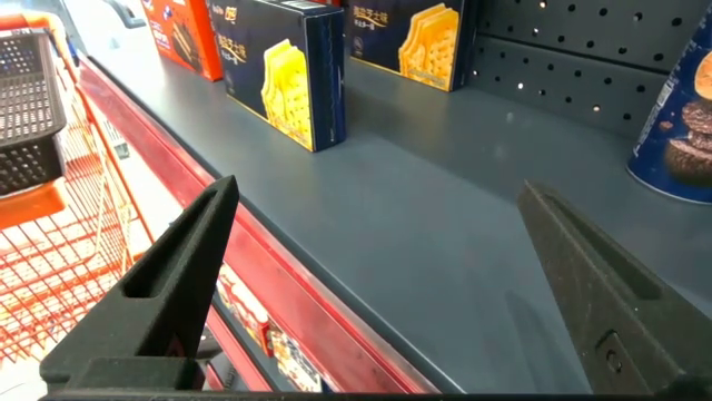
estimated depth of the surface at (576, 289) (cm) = 8.9
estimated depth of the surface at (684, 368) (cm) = 6.3
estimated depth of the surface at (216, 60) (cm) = 45.3
